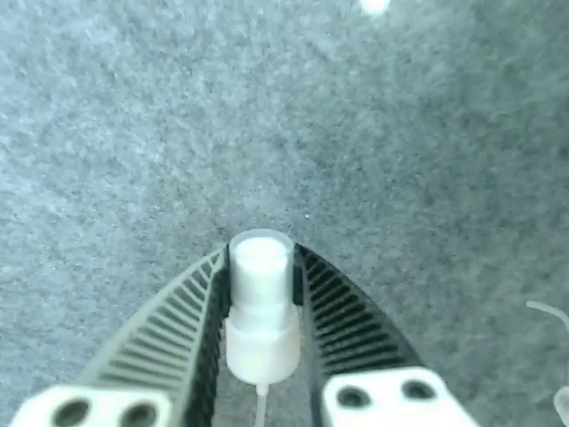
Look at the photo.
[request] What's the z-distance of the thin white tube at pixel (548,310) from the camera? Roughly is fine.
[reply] 19 centimeters
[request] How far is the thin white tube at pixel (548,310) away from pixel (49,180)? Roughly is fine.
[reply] 23 centimeters
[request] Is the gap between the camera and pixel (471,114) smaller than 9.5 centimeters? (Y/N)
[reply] N
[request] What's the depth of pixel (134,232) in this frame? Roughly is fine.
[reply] 17 centimeters
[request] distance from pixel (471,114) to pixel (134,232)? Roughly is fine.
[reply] 14 centimeters
